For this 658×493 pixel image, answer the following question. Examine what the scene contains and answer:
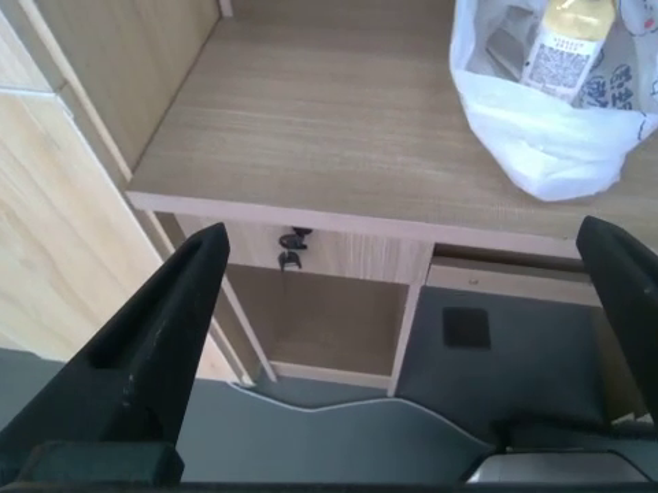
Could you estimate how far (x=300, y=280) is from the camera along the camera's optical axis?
1078 mm

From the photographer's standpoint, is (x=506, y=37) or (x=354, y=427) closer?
(x=506, y=37)

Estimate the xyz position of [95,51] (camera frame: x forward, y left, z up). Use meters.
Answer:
(0.405, 0.202, 0.170)

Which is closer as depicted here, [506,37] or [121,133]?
[121,133]

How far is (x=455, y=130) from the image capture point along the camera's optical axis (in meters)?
0.502

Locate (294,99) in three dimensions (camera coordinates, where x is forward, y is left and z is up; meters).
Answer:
(0.536, 0.040, 0.173)

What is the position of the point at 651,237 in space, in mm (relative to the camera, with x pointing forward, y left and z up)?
(414, -313, 9)

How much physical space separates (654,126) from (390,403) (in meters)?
0.795

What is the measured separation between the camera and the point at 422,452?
0.961 m

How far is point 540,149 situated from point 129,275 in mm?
535

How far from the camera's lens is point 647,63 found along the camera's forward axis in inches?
17.96

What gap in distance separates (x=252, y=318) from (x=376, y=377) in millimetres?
320

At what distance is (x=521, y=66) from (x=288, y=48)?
300mm

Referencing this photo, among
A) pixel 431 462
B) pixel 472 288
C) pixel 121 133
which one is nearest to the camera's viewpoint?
pixel 121 133

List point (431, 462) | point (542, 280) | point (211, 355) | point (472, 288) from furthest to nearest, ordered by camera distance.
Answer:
point (431, 462)
point (211, 355)
point (472, 288)
point (542, 280)

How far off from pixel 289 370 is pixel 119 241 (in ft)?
1.828

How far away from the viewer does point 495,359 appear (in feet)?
3.491

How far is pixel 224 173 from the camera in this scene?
0.472 m

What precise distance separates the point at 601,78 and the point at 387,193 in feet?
1.048

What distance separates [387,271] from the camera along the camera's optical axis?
540mm

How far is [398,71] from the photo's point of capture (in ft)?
1.853

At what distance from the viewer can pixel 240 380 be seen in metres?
0.998

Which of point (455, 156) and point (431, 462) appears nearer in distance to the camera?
point (455, 156)
